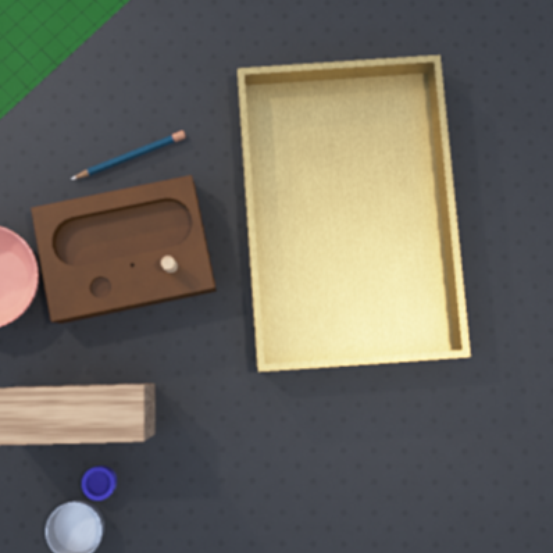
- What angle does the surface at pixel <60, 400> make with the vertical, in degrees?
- ~90°
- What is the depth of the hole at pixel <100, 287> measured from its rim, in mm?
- ~7 mm
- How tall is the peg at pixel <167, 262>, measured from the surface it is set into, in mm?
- ~29 mm
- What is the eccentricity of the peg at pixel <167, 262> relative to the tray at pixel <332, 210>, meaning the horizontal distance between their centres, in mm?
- ~200 mm
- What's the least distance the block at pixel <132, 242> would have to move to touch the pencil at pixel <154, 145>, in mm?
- ~31 mm
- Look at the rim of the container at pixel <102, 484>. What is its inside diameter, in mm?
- ~26 mm
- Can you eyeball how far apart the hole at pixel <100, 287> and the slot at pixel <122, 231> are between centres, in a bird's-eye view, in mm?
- ~63 mm
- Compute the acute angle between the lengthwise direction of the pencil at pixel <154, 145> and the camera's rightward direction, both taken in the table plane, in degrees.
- ~23°
